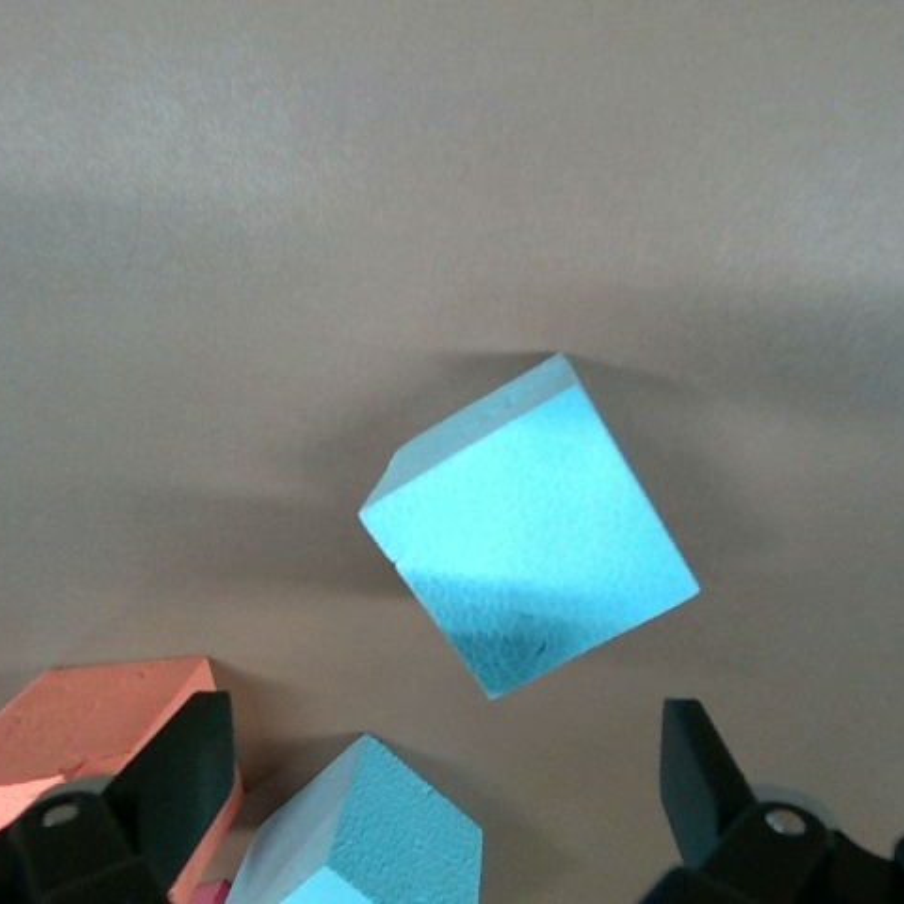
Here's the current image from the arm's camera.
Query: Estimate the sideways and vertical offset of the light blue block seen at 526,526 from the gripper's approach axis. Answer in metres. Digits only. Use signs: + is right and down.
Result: [0.018, -0.047]
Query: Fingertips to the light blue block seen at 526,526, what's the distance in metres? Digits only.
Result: 0.050
